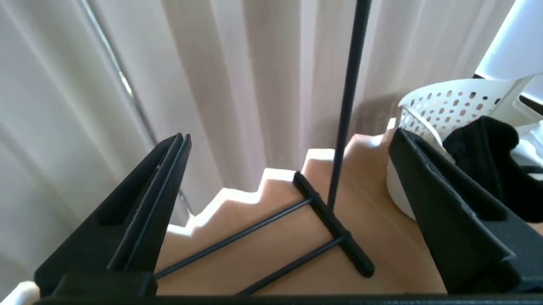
1. Pixel (x=204, y=78) — depth? A rough figure will do.
About 0.65 m.
2. How far away does pixel (x=328, y=213) sit from the point where this was shot? A rough figure will do.
I'd say 0.88 m.
3. I want the one farther from the camera, pixel (x=321, y=64) or pixel (x=461, y=146).
My answer is pixel (x=321, y=64).
4. Find the distance between pixel (x=204, y=152) and the camera. A rough figure will do.
Close to 0.81 m.
